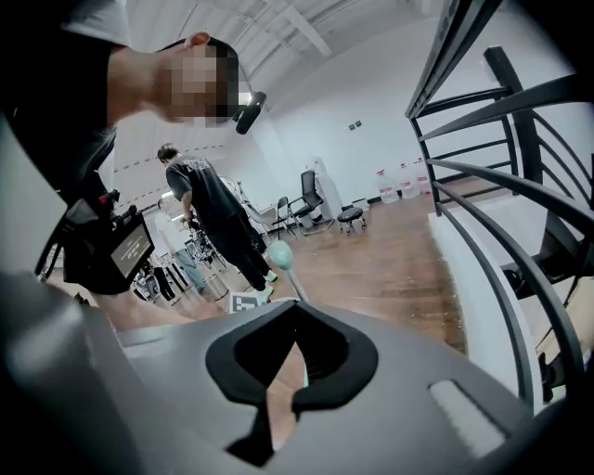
Please determine how far apart pixel x=305, y=235 and pixel x=323, y=267 are. Report lengths in m. Leave out the unit.
1.13
Which sits closer to the camera, pixel x=305, y=235 or pixel x=342, y=277, in this frame?
pixel x=342, y=277
How far from the camera would you say pixel x=316, y=215 is, in m? Leave out the unit.
2.77
Work out how far pixel x=298, y=124 is from the camera's viewpoint. Report lengths in m. Leave out the unit.
2.10
